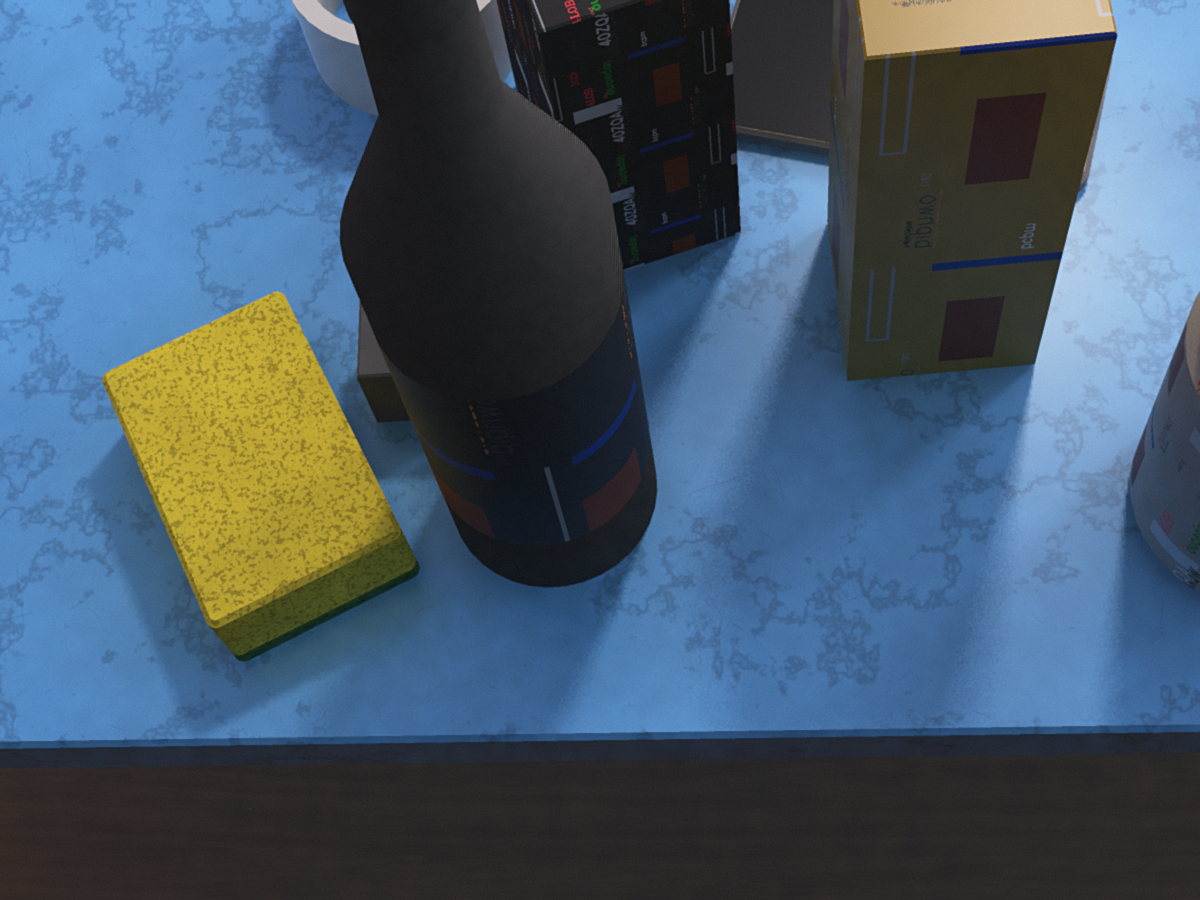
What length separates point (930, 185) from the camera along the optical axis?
57.2 cm

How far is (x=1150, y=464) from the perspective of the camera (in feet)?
2.031

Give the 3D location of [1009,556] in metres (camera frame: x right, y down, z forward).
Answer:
(0.144, 0.037, 0.655)

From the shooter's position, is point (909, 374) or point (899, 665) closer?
point (899, 665)

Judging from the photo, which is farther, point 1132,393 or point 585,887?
point 585,887

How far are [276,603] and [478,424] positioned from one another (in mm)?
132

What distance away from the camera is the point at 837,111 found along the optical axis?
0.622 m

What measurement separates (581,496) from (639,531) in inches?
2.58

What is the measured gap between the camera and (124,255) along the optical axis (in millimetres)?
743

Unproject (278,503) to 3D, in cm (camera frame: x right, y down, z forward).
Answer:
(-11.2, 1.9, 64.7)

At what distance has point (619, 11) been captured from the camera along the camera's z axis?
581 mm

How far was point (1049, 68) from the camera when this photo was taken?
52.1cm

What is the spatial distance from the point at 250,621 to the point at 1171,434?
0.311 meters

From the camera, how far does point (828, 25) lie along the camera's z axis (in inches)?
29.46

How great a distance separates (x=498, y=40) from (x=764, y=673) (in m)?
0.276

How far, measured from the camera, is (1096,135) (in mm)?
716
